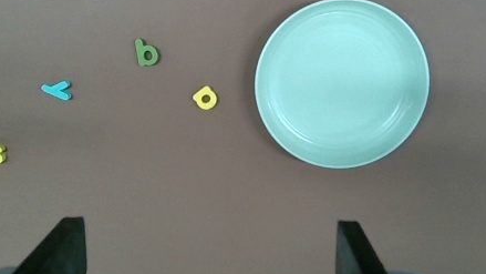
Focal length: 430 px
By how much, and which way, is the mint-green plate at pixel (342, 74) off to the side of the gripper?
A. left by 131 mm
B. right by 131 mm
B
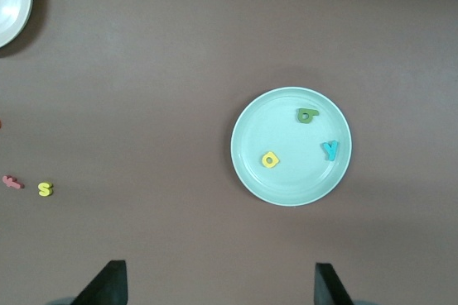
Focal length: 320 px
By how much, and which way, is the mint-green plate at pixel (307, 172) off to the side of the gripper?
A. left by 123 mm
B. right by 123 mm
B
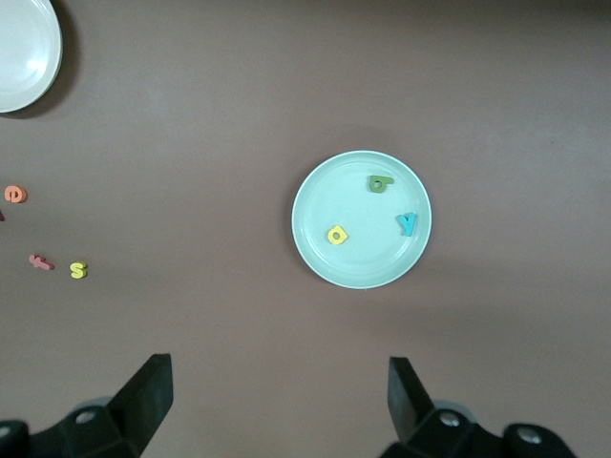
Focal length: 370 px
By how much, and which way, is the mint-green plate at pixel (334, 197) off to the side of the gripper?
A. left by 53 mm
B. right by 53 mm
B
